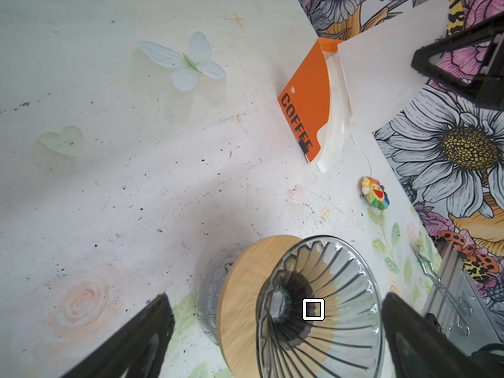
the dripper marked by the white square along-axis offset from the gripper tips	6.9 centimetres
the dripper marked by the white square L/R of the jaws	right
